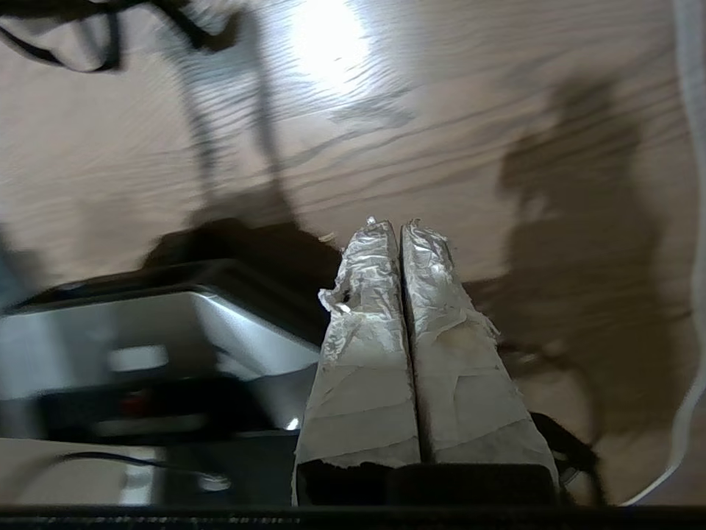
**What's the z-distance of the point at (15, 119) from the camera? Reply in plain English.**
It's about 668 millimeters away.

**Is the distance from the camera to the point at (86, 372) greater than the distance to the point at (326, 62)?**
No

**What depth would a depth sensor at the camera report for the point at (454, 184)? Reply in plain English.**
Around 619 millimeters.

